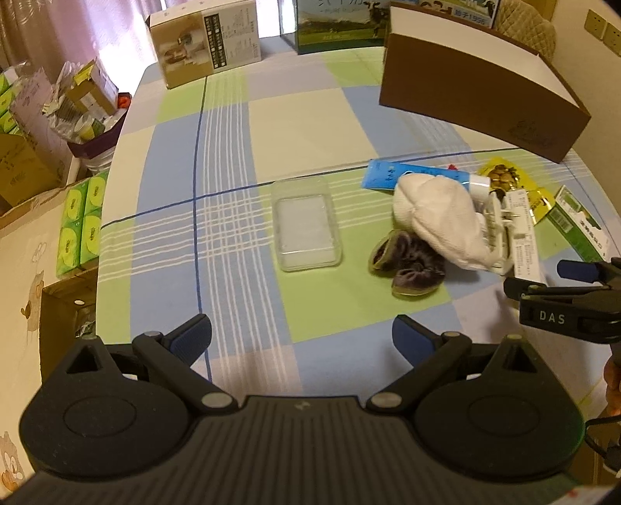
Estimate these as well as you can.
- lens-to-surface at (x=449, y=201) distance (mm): 218
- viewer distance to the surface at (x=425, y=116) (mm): 372
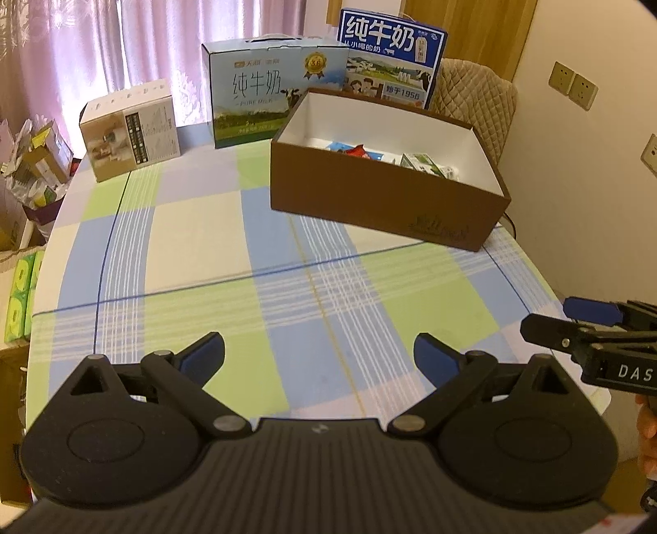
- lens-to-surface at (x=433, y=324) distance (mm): 365
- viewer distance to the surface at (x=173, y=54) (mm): 1049
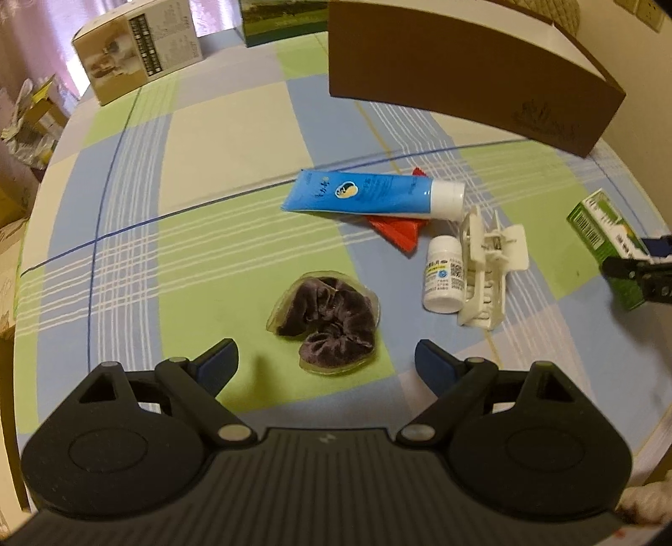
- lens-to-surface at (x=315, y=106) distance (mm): 311
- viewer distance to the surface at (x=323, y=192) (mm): 245
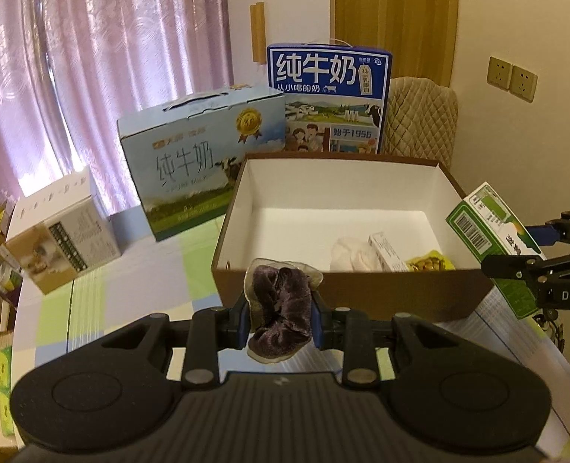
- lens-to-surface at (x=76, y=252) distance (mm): 364
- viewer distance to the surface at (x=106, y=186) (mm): 1216
